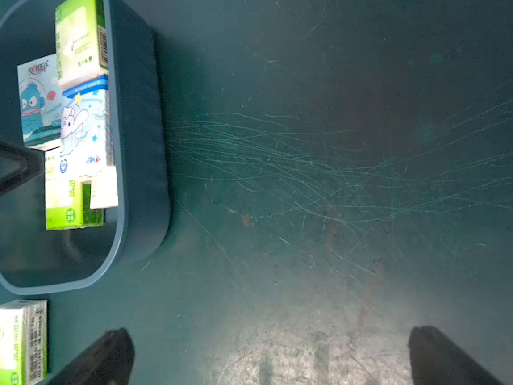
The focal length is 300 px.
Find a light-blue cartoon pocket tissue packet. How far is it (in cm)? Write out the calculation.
Pixel: (86, 156)
Edges: (80, 84), (87, 179)
Span in pixels = sqrt((87 - 80)^2 + (179 - 84)^2) = 95 px
Real span: about 7.6 cm
Depth = focal length * real span / span in pixels = 300 * 7.6 / 95 = 24.0 cm
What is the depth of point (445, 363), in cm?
8.0
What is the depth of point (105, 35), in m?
0.25
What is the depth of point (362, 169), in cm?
21.3
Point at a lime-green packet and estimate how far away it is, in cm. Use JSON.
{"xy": [18, 318], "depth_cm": 30.3}
